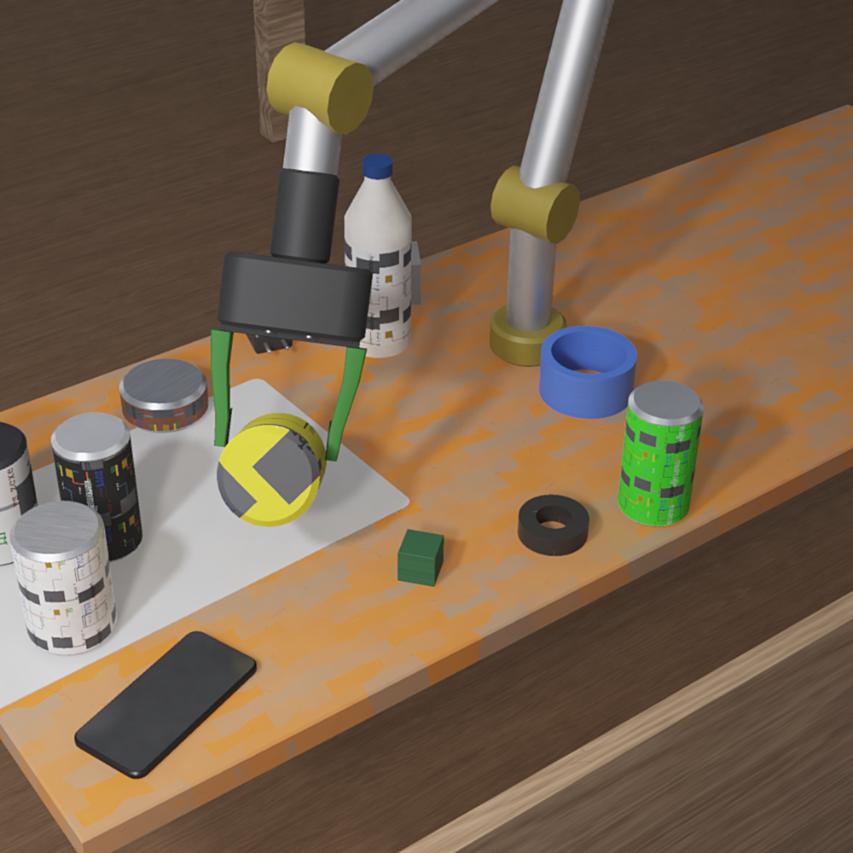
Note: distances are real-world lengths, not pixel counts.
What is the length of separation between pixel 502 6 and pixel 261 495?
358.3cm

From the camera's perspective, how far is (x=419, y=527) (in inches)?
57.31

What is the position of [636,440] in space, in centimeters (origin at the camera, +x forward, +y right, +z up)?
(141.1, 18.5, -1.2)

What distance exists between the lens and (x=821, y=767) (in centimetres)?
125.8

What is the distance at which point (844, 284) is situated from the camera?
70.90 inches

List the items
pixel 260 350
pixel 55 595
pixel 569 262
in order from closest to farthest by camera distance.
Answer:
pixel 55 595 → pixel 260 350 → pixel 569 262

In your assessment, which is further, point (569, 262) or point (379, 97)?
point (379, 97)

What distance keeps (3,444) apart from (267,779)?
42.96 inches

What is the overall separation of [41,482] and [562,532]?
0.488m

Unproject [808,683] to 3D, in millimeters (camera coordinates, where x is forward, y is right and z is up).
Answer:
(1169, 278, -187)

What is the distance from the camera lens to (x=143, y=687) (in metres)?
1.281

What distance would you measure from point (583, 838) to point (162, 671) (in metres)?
0.393

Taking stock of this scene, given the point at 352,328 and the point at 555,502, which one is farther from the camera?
the point at 555,502

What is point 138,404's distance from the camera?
5.070 feet

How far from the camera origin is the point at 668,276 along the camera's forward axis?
181.0 cm

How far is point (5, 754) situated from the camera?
2.360m

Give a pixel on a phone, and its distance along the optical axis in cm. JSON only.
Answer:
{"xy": [165, 705], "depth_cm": 126.7}

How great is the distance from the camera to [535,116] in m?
1.557

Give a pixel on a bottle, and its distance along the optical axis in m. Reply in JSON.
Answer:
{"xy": [383, 255], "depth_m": 1.600}
